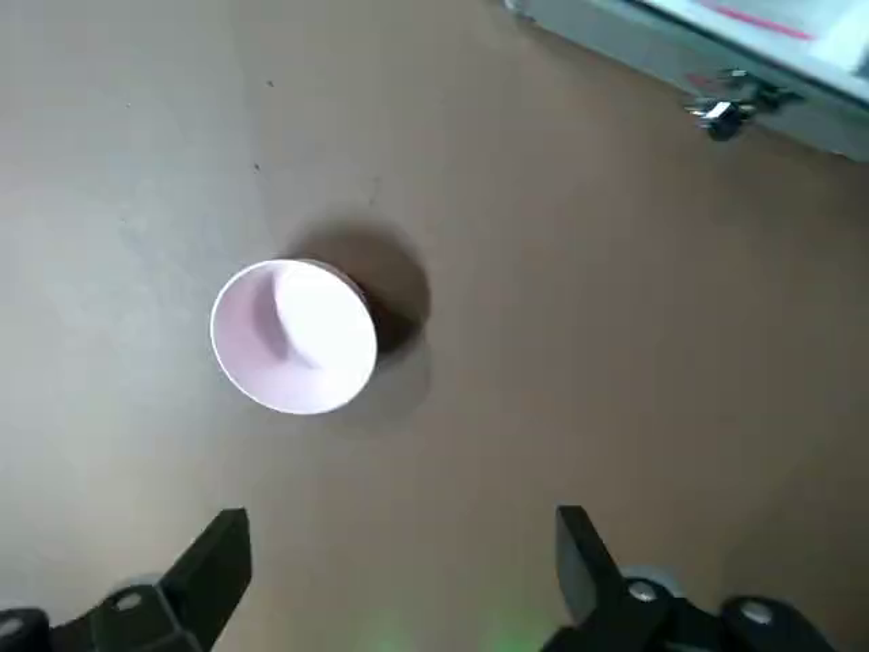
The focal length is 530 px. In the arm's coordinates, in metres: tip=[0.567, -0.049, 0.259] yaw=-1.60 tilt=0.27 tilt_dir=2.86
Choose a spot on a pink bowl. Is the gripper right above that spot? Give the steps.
Pink bowl: at (293, 338)
Where the gripper would land: (448, 274)
Gap right in the picture ≈ -0.124 m
Gap up in the picture ≈ -0.055 m
Picture right, in the arm's axes = (cos(yaw), sin(yaw)) = (cos(-1.60), sin(-1.60)) = (-0.029, -1.000)
Picture up, in the arm's axes = (-sin(yaw), cos(yaw)) = (1.000, -0.029)
Move = gap right × picture right + gap up × picture up = -0.124 × (-0.029, -1.000) + (-0.055) × (1.000, -0.029) = (-0.051, 0.126) m
Goal = tip + move = (0.567, -0.049) + (-0.051, 0.126) = (0.516, 0.077) m
Distance to move = √((-0.051)² + 0.126²) = 0.136 m
Lined up (within 0.02 m)? 0.136 ≥ 0.02, so no
